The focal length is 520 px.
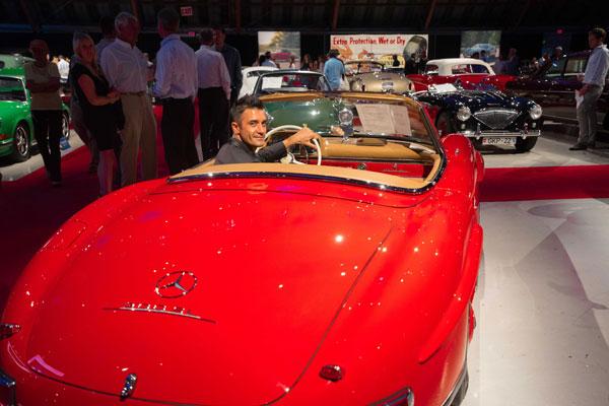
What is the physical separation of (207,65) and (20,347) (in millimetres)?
5095

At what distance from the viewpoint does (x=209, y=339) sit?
152 cm

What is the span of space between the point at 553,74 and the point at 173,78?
8335 mm

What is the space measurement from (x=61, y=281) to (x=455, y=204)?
169cm

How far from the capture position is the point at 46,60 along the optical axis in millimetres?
5883

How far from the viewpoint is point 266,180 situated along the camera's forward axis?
95.3 inches

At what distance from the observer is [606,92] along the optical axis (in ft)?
27.2

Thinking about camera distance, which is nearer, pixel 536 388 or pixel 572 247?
pixel 536 388

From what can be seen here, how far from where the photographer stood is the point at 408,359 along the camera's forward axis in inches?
59.8

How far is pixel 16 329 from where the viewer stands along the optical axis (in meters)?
1.71

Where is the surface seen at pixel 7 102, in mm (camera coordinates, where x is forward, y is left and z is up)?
(7391, 4240, 1442)

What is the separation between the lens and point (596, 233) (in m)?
4.29

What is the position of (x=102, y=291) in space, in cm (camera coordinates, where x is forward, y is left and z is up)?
(176, 69, -30)

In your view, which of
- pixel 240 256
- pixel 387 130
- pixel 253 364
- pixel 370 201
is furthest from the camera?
pixel 387 130

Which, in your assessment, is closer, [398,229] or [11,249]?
[398,229]

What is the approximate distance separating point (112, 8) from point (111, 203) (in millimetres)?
22391

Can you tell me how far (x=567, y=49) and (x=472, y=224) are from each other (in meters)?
25.3

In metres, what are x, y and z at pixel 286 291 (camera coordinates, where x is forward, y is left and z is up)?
(1.70, 0.06, -0.29)

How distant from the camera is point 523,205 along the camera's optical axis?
16.8 feet

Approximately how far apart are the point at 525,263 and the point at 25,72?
18.1 ft

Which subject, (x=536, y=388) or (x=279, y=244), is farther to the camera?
(x=536, y=388)

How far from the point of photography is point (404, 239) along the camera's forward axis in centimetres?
203

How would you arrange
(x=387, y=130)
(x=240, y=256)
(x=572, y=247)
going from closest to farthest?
1. (x=240, y=256)
2. (x=387, y=130)
3. (x=572, y=247)
